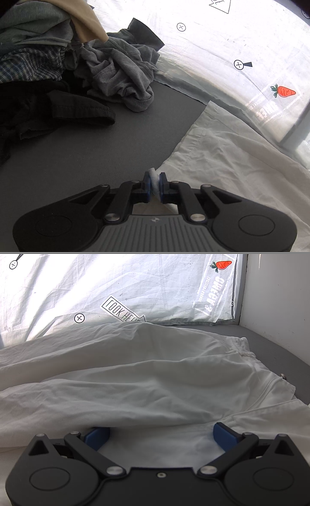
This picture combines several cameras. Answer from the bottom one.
The camera's distance to the translucent printed sheet at column 116, row 279 comes out to 13.8 inches.
The camera's distance to the surface at column 93, row 420 comes out to 4.3 inches.
The camera's distance to the surface at column 94, row 265 comes out to 11.9 inches.
The camera's distance to the surface at column 121, row 432 comes out to 4.7 inches.
